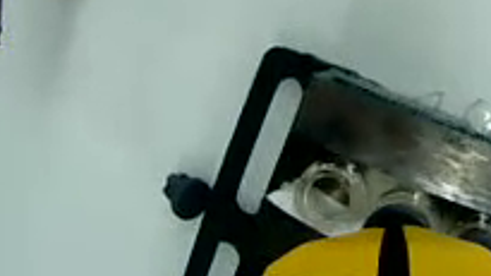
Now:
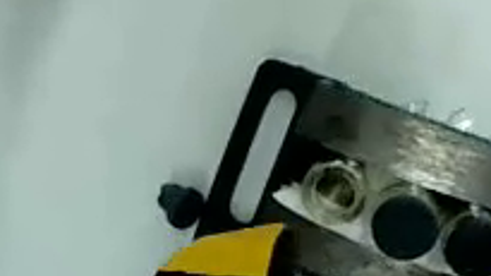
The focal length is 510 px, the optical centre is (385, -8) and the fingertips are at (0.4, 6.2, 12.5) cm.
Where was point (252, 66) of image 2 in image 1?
[259, 53]
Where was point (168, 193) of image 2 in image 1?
[175, 183]
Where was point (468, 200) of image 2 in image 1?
[475, 208]
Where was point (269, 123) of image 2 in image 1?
[275, 113]
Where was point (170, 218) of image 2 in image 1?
[175, 209]
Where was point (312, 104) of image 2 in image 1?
[312, 99]
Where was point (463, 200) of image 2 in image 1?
[470, 208]
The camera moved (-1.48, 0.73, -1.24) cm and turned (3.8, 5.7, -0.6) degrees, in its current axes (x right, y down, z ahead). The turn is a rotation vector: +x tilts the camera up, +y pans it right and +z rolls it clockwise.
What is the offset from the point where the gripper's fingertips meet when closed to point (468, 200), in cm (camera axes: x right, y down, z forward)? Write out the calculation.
Match in image 1: (475, 208)
Lens distortion: noticeable, but triangulation still works here
Corrected for the turn = (475, 208) rotated by (-3.8, -5.7, 0.6) degrees = (423, 247)
Disparity in y = 247 - 200 = 47 px
Pixels from centre = 247 - (-8) = 255 px
Depth = (focal length * move down - pixels from centre * move ahead) / disparity = (510 * 0.73 - 255 * (-1.24)) / 47 = (372.3 - (-316.2)) / 47 = 688.5 / 47 = 14.6 cm
Right of the camera ~ 2.6 cm
Down from the camera ~ 6.4 cm
From the fingertips = (right, down, depth) - fingertips = (2.6, 6.4, 14.6) - (0.4, 6.2, 12.5) = (2.2, 0.2, 2.1) cm
If I closed now, would that point be between the fingertips? no
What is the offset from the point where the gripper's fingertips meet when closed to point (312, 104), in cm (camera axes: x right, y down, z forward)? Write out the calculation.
Match in image 1: (312, 99)
Lens distortion: small
Corrected for the turn = (312, 99) rotated by (-3.8, -5.7, 0.6) degrees = (256, 136)
Disparity in x = 256 - 312 = -56 px
Pixels from centre = 256 - 385 = -129 px
Depth = (focal length * move right - pixels from centre * move ahead) / disparity = (510 * (-1.48) - (-129) * (-1.24)) / (-56) = (-754.8 - 159.96) / (-56) = -914.76 / (-56) = 16.3 cm
Right of the camera = (x - centre x) * depth / focal length = (312 - 385) * 16.3 / 510 = -2.3 cm
Down from the camera = (y - centre y) * depth / focal length = (104 - (-8)) * 16.3 / 510 = 3.6 cm
From the fingertips = (right, down, depth) - fingertips = (-2.3, 3.6, 16.3) - (0.4, 6.2, 12.5) = (-2.7, -2.6, 3.8) cm
If I closed now, would that point be between the fingertips? no
